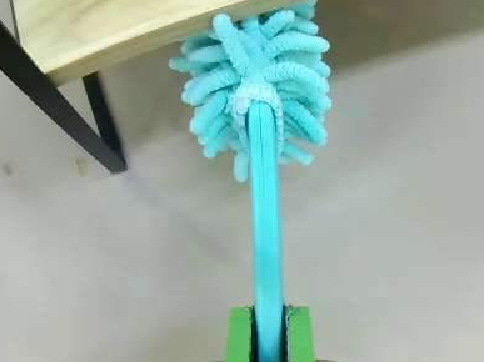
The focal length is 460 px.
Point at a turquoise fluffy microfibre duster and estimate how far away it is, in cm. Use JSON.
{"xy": [265, 56], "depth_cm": 16.7}
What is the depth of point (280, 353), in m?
0.134
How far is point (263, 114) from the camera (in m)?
0.160
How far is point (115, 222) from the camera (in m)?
0.305
